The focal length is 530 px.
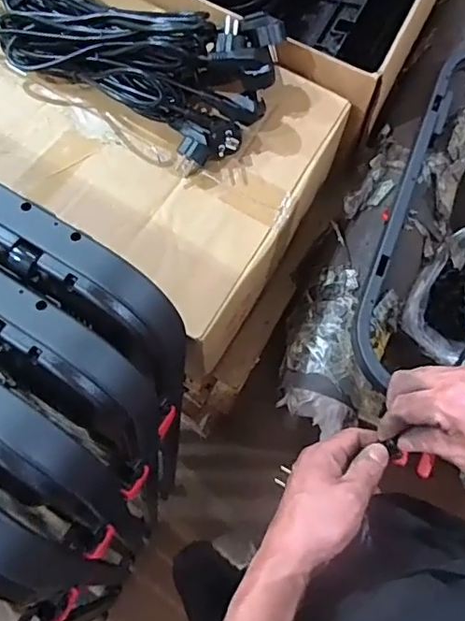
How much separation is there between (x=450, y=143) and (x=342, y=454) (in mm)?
405

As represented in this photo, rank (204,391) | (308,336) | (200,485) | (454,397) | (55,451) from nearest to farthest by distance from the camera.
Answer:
(55,451) → (454,397) → (308,336) → (204,391) → (200,485)

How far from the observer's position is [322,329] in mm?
594

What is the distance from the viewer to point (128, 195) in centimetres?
57.1

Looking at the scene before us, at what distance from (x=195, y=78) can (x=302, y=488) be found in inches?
17.58

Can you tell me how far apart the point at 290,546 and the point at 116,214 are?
356 mm

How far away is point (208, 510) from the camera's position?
135.4cm

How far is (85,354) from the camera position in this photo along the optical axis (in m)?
0.399

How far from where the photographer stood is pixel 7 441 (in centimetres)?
38.1

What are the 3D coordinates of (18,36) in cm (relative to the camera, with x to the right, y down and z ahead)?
(-25.3, -32.2, 59.1)

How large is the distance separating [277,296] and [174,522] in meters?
0.780

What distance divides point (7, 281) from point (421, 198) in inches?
18.75

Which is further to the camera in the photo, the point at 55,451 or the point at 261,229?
the point at 261,229

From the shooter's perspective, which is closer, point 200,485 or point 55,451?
point 55,451

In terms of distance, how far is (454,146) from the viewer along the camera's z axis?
0.647 meters

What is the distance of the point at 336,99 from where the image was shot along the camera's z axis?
1.959 ft

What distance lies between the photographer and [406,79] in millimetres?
709

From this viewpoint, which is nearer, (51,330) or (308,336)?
(51,330)

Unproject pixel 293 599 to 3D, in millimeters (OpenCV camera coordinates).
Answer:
(49, 226, 450)

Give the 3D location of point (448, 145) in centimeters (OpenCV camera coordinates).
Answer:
(27.3, -20.8, 64.5)

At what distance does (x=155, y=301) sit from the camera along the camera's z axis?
0.421m

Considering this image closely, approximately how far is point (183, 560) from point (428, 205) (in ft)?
2.389

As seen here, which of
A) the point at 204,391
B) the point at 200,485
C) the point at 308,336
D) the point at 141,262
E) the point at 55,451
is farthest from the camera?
the point at 200,485
